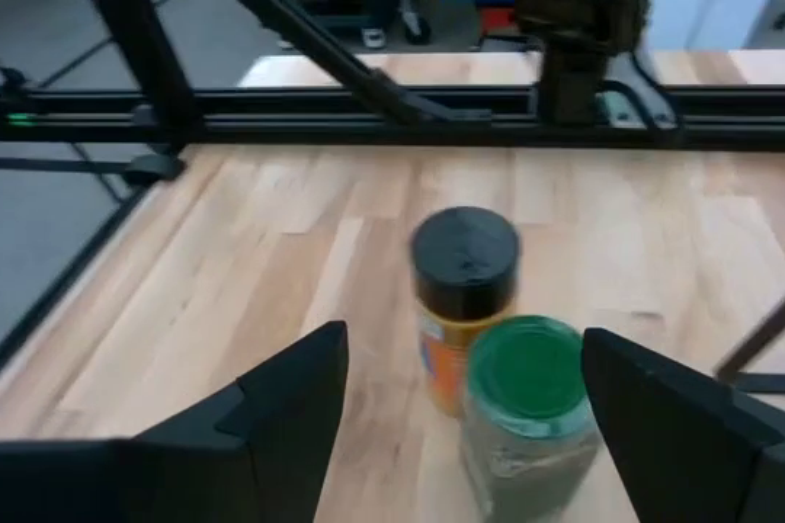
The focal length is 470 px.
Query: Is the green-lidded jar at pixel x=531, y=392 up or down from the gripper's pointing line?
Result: down
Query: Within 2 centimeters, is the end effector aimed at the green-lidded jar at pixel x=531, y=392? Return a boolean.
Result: false
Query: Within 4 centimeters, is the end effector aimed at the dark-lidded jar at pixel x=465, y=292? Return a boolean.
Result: true
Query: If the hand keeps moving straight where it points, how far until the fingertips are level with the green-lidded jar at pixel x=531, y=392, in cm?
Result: 2.7 centimeters
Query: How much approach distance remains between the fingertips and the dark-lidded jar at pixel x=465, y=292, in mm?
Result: 65 millimeters
